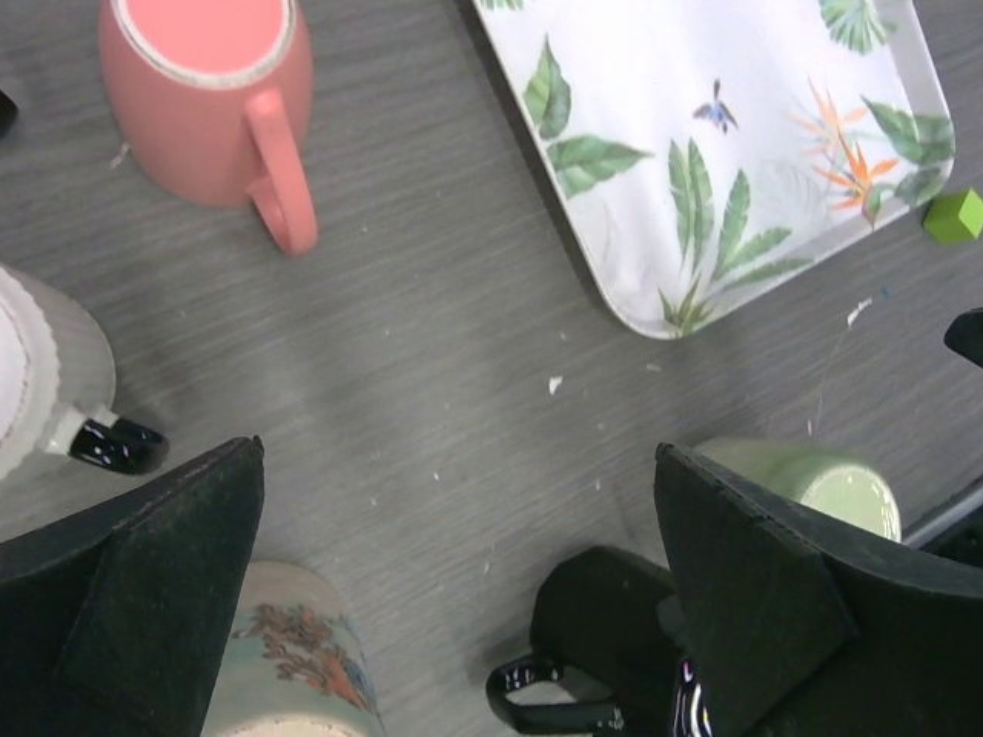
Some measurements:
Operator: How far do the arm's fingertips sit from the pale green mug at (810,475)? Give it in cm.
Robot: 23.9 centimetres.
Operator: Before grasping the leaf-print tray at (742,126), should you move the gripper right? Reply YES or NO.
Robot: YES.
Operator: How big is the gap between the gripper tips and the pink mug at (208,69)? Give it in cm.
Robot: 15.9 centimetres.
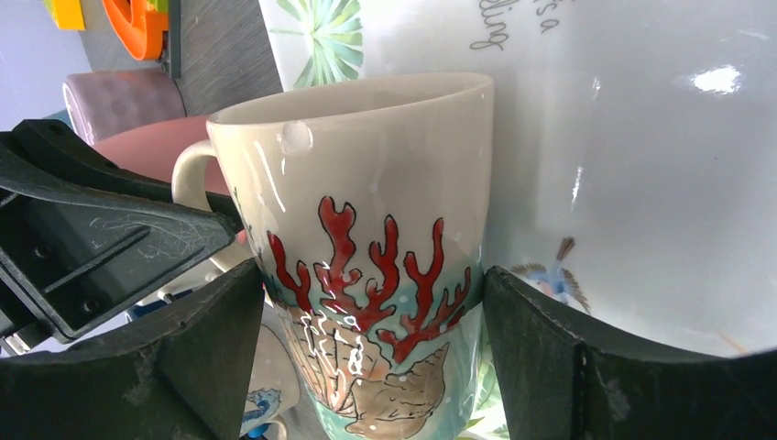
Operator: How far do the arm's fingertips sit from the mug at (355,159)? Give it in cm.
Robot: 6.4 centimetres.
